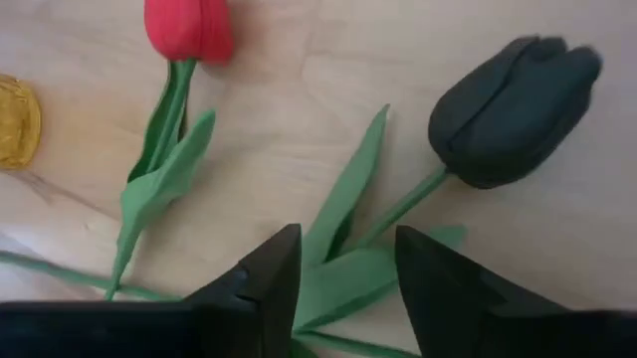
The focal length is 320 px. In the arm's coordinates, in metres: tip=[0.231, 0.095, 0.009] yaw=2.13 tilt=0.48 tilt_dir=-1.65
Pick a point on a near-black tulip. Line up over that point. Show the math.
Near-black tulip: at (513, 94)
Going straight down, the gripper lands at: (367, 223)
Error right in the picture ~ 0.045 m
Error up in the picture ~ 0.044 m
Picture right, in the arm's axes = (cos(yaw), sin(yaw)) = (cos(2.13), sin(2.13)) = (-0.531, 0.848)
Picture up, in the arm's axes = (-sin(yaw), cos(yaw)) = (-0.848, -0.531)
Move = error right * picture right + error up * picture up = 0.045 * (-0.531, 0.848) + 0.044 * (-0.848, -0.531) = (-0.061, 0.015) m
New position = tip + move = (0.231, 0.095) + (-0.061, 0.015) = (0.170, 0.110) m
Length of the move = sqrt((-0.061)**2 + 0.015**2) = 0.063 m
Lined up to begin with (within 0.02 m)? 0.063 >= 0.02, so no
